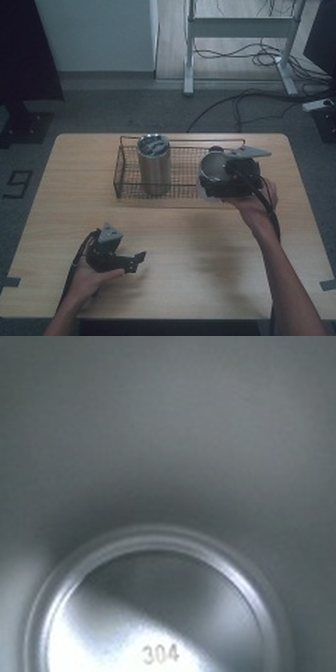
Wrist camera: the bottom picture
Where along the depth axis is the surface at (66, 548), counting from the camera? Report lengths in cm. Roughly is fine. 11
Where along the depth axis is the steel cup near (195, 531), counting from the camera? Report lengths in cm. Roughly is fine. 12
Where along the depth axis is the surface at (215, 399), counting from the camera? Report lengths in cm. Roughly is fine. 10
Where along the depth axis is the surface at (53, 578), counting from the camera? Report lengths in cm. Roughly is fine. 11
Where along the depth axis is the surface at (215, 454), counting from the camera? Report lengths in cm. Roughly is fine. 10
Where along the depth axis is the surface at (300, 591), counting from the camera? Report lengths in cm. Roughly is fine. 10
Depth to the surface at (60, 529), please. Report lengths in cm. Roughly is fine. 11
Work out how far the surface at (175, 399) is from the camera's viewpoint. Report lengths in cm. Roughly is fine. 10
